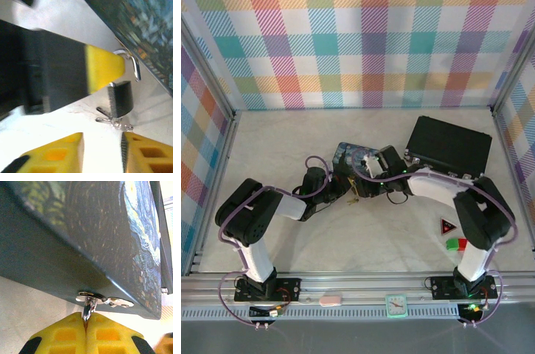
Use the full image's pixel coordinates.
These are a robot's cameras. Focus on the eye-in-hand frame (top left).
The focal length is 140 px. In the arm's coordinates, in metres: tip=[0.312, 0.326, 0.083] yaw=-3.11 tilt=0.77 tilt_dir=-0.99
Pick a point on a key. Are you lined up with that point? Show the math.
Key: pixel (113, 120)
Spot straight below the gripper: (131, 129)
Error right in the picture ≈ -0.021 m
Error up in the picture ≈ 0.009 m
Picture right, in the arm's axes = (cos(yaw), sin(yaw)) = (cos(-3.11), sin(-3.11)) = (-1.000, -0.032)
Picture up, in the arm's axes = (-sin(yaw), cos(yaw)) = (0.032, -1.000)
Move = error right × picture right + error up × picture up = -0.021 × (-1.000, -0.032) + 0.009 × (0.032, -1.000) = (0.021, -0.008) m
New position = tip + move = (0.312, 0.326) + (0.021, -0.008) = (0.333, 0.318) m
Distance to move = √(0.021² + (-0.008)²) = 0.022 m
Lined up (within 0.02 m)? 0.022 ≥ 0.02, so no
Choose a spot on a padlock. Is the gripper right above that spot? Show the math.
Padlock: pixel (122, 96)
Spot straight below the gripper: (131, 129)
Error right in the picture ≈ 0.005 m (as if seen from straight overhead; perspective puts the point's pixel left of the landing spot)
Error up in the picture ≈ 0.032 m
Picture right, in the arm's axes = (cos(yaw), sin(yaw)) = (cos(-3.11), sin(-3.11)) = (-1.000, -0.032)
Picture up, in the arm's axes = (-sin(yaw), cos(yaw)) = (0.032, -1.000)
Move = error right × picture right + error up × picture up = 0.005 × (-1.000, -0.032) + 0.032 × (0.032, -1.000) = (-0.004, -0.032) m
New position = tip + move = (0.312, 0.326) + (-0.004, -0.032) = (0.308, 0.294) m
Distance to move = √((-0.004)² + (-0.032)²) = 0.032 m
Lined up (within 0.02 m)? 0.032 ≥ 0.02, so no
